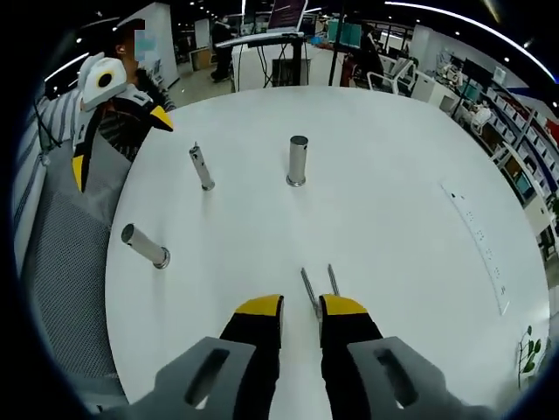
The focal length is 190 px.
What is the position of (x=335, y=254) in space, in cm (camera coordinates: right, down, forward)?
(4.7, 4.2, 18.6)

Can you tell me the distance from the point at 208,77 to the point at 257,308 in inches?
173.09

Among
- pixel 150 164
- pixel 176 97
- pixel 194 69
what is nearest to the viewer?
pixel 150 164

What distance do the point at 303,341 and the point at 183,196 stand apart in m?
0.224

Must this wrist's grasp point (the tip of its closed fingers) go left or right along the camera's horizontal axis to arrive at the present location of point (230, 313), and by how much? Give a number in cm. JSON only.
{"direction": "left", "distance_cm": 6.0}

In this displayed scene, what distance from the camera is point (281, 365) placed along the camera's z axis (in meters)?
0.123

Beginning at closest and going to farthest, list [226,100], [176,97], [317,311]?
[317,311]
[226,100]
[176,97]

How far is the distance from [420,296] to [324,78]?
206.7 cm

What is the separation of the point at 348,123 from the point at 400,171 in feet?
0.498

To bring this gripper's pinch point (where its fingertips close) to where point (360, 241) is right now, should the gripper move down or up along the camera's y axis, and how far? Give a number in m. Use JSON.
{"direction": "up", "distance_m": 0.032}

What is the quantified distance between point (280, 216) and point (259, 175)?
7.2cm

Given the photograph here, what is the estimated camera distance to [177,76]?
10.324ft

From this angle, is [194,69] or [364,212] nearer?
[364,212]

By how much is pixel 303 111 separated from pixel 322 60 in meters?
1.707

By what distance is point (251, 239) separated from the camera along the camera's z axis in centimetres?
19.2

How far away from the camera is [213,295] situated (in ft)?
0.512

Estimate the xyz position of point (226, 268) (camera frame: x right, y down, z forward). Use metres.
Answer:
(-0.064, 0.054, 0.173)

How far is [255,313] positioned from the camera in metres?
0.088

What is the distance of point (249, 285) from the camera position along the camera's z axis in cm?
16.4

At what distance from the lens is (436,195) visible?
0.243 m

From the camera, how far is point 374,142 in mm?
308

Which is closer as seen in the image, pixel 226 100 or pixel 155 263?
pixel 155 263

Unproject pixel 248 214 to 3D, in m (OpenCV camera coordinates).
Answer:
(-0.049, 0.001, 0.209)

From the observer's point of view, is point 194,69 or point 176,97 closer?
point 176,97

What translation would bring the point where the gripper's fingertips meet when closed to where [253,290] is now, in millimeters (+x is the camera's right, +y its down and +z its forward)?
(-39, 10, 37)

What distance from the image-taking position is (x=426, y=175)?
0.882 feet

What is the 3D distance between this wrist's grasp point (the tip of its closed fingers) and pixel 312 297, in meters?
0.041
